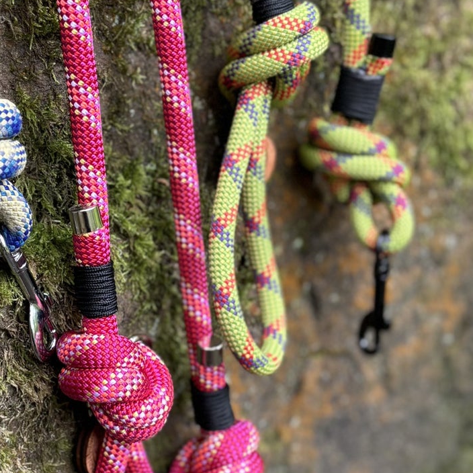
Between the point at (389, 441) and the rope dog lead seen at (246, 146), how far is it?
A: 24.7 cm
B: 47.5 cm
A: 24.7 cm
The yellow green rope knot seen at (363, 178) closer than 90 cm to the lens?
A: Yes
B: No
A: Yes
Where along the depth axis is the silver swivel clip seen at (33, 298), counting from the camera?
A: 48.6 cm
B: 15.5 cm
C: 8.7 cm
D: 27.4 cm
A: 48.6 cm
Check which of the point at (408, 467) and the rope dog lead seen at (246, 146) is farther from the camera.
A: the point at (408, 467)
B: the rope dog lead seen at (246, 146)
A: the point at (408, 467)
